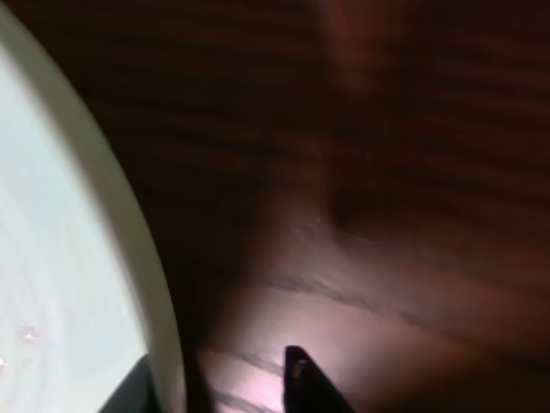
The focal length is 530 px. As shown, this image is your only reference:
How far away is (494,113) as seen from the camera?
110mm

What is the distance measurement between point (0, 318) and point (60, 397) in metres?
0.025

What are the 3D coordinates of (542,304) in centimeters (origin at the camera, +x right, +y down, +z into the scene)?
(5.6, 2.0, 11.7)

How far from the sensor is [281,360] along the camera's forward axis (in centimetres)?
13.2

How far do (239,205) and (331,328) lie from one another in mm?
36

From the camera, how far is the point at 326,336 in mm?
128

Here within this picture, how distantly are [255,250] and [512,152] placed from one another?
0.191ft

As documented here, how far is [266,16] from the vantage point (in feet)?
0.368

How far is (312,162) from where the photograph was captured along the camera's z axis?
0.118m

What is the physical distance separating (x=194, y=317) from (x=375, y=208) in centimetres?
5.3

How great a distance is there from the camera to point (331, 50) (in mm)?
112

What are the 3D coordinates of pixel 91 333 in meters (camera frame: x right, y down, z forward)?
(-0.044, 0.031, 0.122)

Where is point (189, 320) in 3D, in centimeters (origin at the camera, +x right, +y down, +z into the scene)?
(-2.2, 2.9, 13.4)

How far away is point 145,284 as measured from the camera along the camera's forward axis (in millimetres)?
127

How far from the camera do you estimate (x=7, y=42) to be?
0.115m

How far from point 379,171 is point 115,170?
0.062 metres

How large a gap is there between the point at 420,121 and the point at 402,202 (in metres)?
0.017

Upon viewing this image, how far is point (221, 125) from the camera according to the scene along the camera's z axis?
12.0 centimetres
